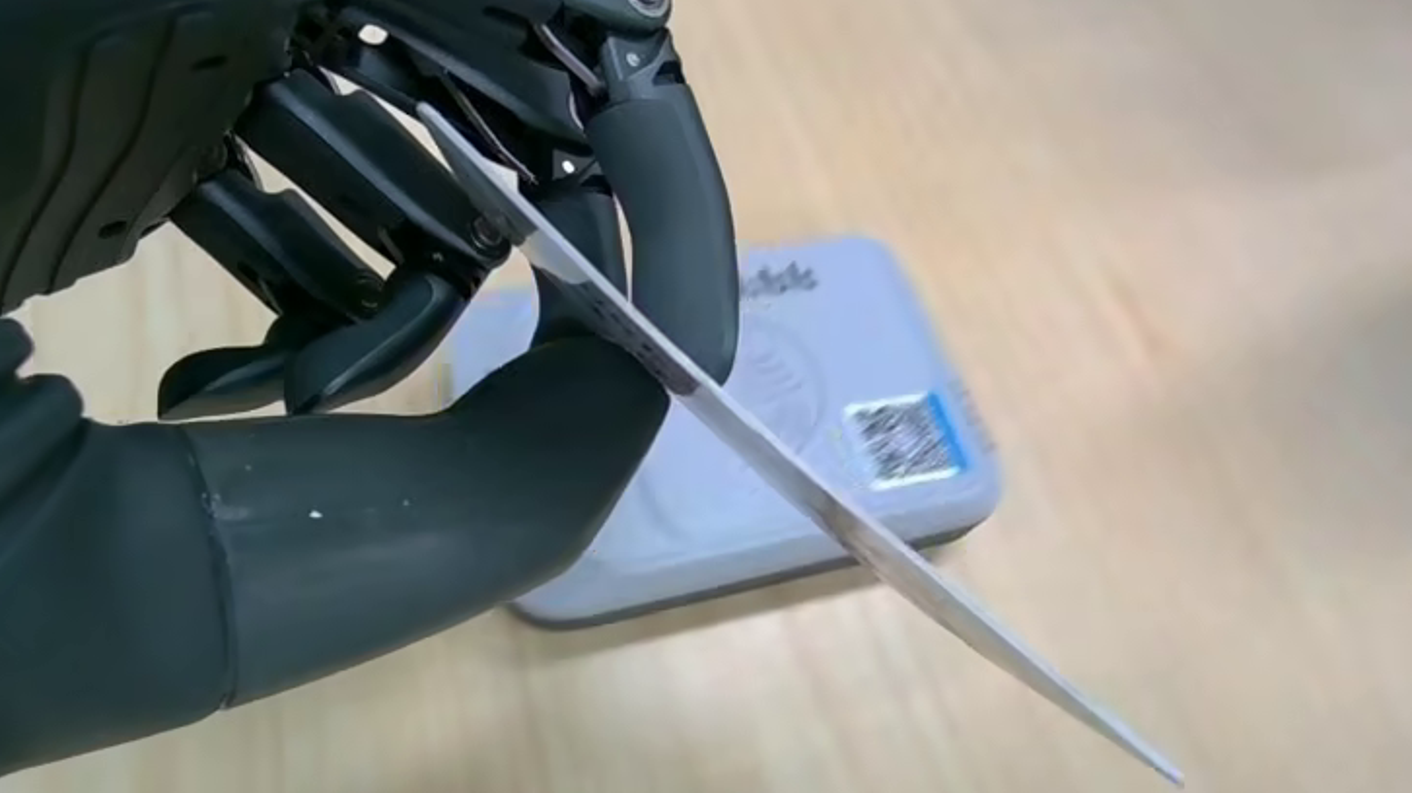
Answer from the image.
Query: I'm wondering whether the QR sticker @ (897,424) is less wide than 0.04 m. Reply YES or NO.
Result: YES.
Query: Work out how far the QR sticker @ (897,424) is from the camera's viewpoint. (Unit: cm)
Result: 18.7 cm.
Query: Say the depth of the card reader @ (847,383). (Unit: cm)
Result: 19.2 cm.
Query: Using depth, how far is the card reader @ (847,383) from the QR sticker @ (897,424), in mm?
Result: 14 mm.
